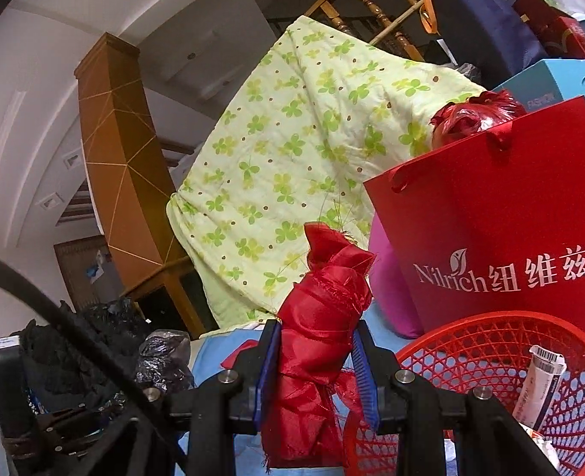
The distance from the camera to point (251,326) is 0.94 meters.
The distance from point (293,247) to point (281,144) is 0.49 meters.
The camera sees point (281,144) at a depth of 1.21 meters.
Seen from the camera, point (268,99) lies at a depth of 1.22 meters.
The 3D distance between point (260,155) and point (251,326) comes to 0.79 meters.
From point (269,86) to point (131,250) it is 1.14 meters.
